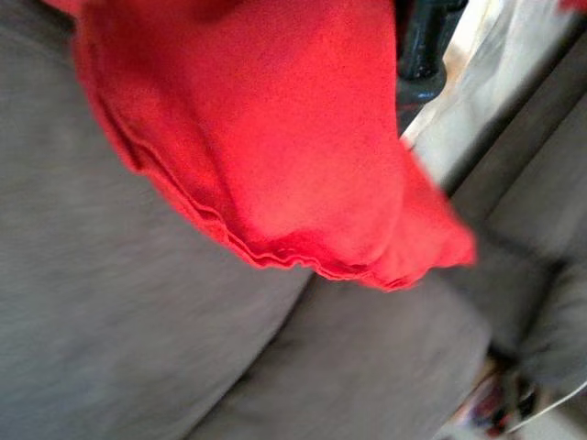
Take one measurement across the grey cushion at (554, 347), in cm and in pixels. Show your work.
Actual size ≈ 27.0 cm
Endpoints: (554, 282), (554, 389)
Apparent size = 389 − 282 = 107 px
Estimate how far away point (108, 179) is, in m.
0.28
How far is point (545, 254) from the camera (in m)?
0.90
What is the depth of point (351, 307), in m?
0.41
